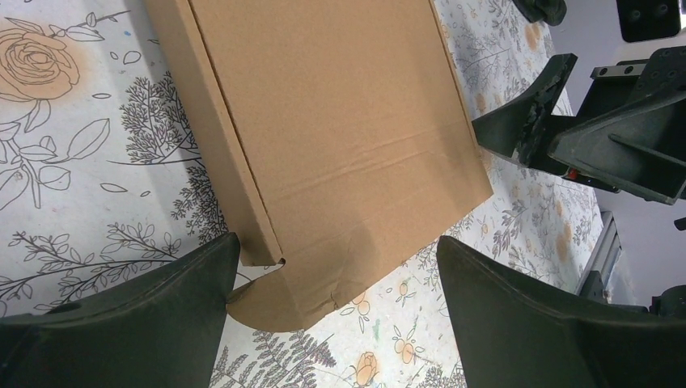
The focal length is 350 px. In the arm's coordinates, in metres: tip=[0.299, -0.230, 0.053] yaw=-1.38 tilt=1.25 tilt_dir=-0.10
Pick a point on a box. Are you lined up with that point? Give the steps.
Box: at (315, 80)
Going straight down, the gripper lands at: (324, 243)
Error right in the image ≈ -0.011 m
Error up in the image ≈ 0.077 m
Image right, in the arm's axes = (cos(yaw), sin(yaw)) = (cos(-1.38), sin(-1.38)) = (0.190, -0.982)
Image up, in the arm's axes = (-sin(yaw), cos(yaw)) = (0.982, 0.190)
Move = error right * image right + error up * image up = -0.011 * (0.190, -0.982) + 0.077 * (0.982, 0.190) = (0.074, 0.025) m
New position = tip + move = (0.299, -0.230) + (0.074, 0.025) = (0.373, -0.205) m
Distance to move = sqrt(0.074^2 + 0.025^2) = 0.078 m
Lined up (within 0.02 m)? 0.078 >= 0.02, so no
